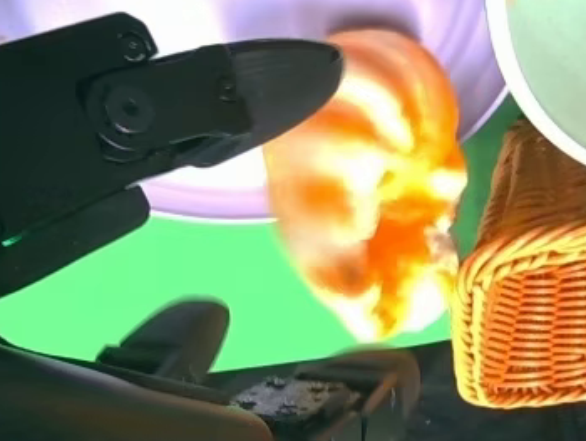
### Report the depth value at the spot at pixel (x=9, y=140).
The image puts the spot at pixel (x=9, y=140) at a depth of 71 mm.

### How far from the spot at pixel (x=9, y=140) is the spot at pixel (x=77, y=88)?
Between the spot at pixel (x=77, y=88) and the spot at pixel (x=9, y=140), the distance is 11 mm.

### Estimate the true distance between the spot at pixel (x=474, y=46) and the spot at pixel (x=514, y=378).
The direct distance between the spot at pixel (x=474, y=46) and the spot at pixel (x=514, y=378) works out to 201 mm.

### how far away is the spot at pixel (x=514, y=378) from the camera in this shot
The spot at pixel (x=514, y=378) appears at a camera distance of 360 mm.

